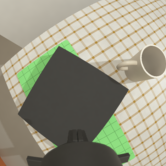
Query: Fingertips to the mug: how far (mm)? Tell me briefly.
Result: Distance from the fingertips to the mug: 253 millimeters.
